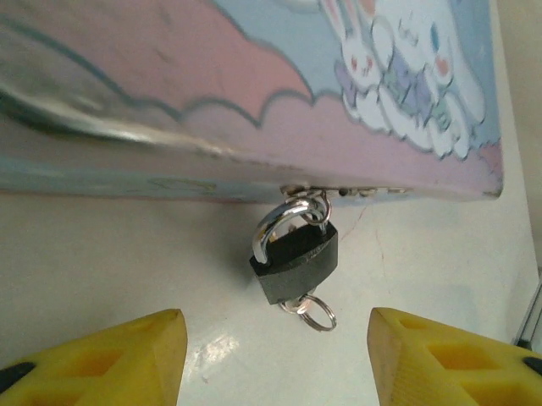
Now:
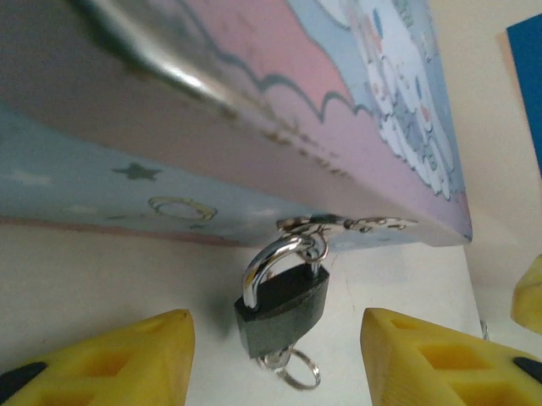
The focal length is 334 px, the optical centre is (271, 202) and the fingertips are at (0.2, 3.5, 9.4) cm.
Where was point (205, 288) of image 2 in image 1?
[226, 241]
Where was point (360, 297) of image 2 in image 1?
[390, 247]
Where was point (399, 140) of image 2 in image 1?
[384, 112]
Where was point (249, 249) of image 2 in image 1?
[267, 206]
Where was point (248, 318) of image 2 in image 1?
[260, 273]
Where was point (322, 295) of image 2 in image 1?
[332, 250]
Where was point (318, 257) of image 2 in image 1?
[323, 218]
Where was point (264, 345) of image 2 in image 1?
[281, 294]
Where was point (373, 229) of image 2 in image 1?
[372, 195]
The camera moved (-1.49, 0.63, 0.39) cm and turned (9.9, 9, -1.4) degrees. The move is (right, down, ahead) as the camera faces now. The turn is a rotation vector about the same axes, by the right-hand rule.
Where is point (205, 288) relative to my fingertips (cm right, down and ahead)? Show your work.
Match in image 1: (226, 241)
Lens distortion: small
Without the rotation = (226, 241) rotated by (-9.9, -9, 1.4) degrees = (166, 302)
Shift in x = 166 - 205 = -39 px
Pixels from centre = 166 - 271 = -105 px
Depth = (focal length * move right - pixels from centre * move ahead) / shift = (334 * (-1.49) - (-105) * 0.39) / (-39) = (-497.66 - (-40.95)) / (-39) = -456.71 / (-39) = 11.7 cm
Right of the camera = (x - centre x) * depth / focal length = (205 - 271) * 11.7 / 334 = -2.3 cm
Down from the camera = (y - centre y) * depth / focal length = (288 - 202) * 11.7 / 334 = 3.0 cm
From the fingertips = (right, down, depth) - fingertips = (-2.3, 3.0, 11.7) - (0.2, 3.5, 9.4) = (-2.5, -0.5, 2.3) cm
If I closed now, would that point be between the fingertips? no
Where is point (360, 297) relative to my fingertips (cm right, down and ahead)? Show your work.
Match in image 1: (390, 247)
Lens distortion: small
Without the rotation = (390, 247) rotated by (-9.9, -9, 1.4) degrees = (335, 307)
Shift in x = 335 - 360 = -25 px
Pixels from centre = 335 - 271 = 64 px
Depth = (focal length * move right - pixels from centre * move ahead) / shift = (334 * (-1.49) - 64 * 0.39) / (-25) = (-497.66 - 24.96) / (-25) = -522.62 / (-25) = 20.9 cm
Right of the camera = (x - centre x) * depth / focal length = (360 - 271) * 20.9 / 334 = 5.6 cm
Down from the camera = (y - centre y) * depth / focal length = (297 - 202) * 20.9 / 334 = 5.9 cm
From the fingertips = (right, down, depth) - fingertips = (5.6, 5.9, 20.9) - (0.2, 3.5, 9.4) = (5.4, 2.4, 11.5) cm
If I closed now, would that point be between the fingertips? no
